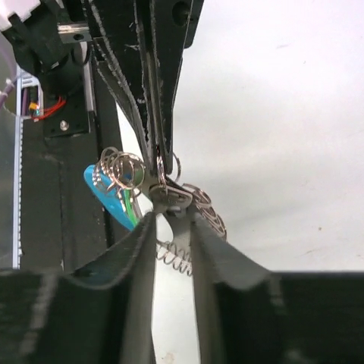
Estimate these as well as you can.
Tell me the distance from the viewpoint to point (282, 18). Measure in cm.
I'd estimate 56.4 cm.

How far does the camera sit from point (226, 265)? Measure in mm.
It's 82 mm away.

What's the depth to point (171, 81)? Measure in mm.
Its depth is about 145 mm.

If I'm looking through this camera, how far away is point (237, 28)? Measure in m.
Roughly 0.556 m.

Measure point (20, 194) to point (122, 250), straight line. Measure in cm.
About 39.7 cm, straight-line.

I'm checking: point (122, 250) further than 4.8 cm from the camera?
Yes

